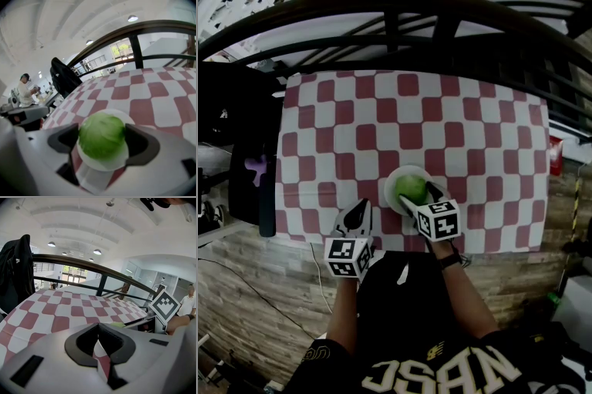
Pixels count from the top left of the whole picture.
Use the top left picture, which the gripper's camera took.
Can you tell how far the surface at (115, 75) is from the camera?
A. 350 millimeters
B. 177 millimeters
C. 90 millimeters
A.
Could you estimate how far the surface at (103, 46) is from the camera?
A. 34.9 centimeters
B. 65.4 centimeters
A.
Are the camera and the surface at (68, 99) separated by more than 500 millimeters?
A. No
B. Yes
A.
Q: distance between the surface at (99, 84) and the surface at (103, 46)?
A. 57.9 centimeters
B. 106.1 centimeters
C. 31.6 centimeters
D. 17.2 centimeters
C.
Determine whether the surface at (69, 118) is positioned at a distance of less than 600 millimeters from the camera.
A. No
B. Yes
B.
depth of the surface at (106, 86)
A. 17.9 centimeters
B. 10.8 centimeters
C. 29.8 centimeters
C.
